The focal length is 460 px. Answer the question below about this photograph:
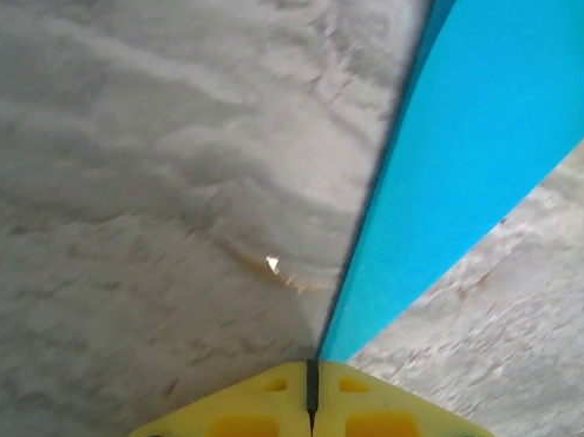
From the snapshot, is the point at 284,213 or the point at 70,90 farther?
the point at 284,213

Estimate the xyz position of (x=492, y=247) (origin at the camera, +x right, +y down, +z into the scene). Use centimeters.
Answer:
(5.0, 0.7, 11.4)

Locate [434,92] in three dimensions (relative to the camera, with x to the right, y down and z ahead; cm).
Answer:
(2.7, -2.4, 8.6)

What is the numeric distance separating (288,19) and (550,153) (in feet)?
0.263

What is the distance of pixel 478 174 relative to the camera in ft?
0.331

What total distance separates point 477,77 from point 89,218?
7.6cm

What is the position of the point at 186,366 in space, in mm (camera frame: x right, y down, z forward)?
(-18, 25, 78)

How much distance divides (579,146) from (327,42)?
3.39 inches

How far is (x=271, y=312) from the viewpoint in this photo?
84mm

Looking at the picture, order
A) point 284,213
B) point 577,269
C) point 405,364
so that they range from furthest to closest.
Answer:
1. point 577,269
2. point 405,364
3. point 284,213

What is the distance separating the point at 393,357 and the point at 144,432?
6.1cm

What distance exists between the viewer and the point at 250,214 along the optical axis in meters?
0.075

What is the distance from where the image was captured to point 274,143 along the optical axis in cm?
7.3

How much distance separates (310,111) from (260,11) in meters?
0.017

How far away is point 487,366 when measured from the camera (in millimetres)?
133

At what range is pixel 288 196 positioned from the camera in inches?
3.05

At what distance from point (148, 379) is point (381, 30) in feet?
0.226

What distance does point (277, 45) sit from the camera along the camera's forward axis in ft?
0.222

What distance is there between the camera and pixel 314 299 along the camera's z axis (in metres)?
0.088

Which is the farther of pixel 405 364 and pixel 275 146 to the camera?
pixel 405 364

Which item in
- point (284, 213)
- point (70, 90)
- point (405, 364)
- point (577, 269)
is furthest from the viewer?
point (577, 269)

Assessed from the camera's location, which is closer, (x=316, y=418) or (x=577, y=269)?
(x=316, y=418)

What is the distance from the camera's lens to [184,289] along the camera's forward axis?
7.3 cm
